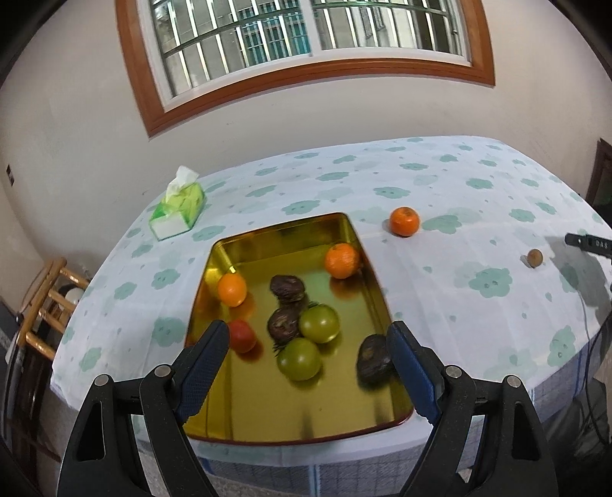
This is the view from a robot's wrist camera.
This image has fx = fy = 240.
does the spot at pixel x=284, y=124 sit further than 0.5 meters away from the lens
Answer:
yep
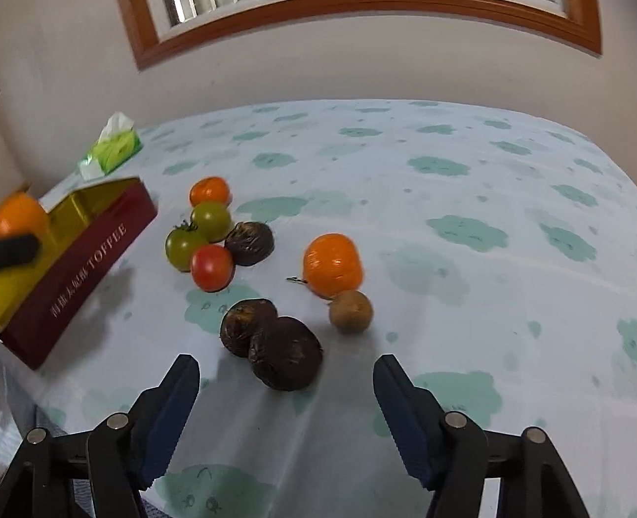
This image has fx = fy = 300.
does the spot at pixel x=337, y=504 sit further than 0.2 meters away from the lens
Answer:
nope
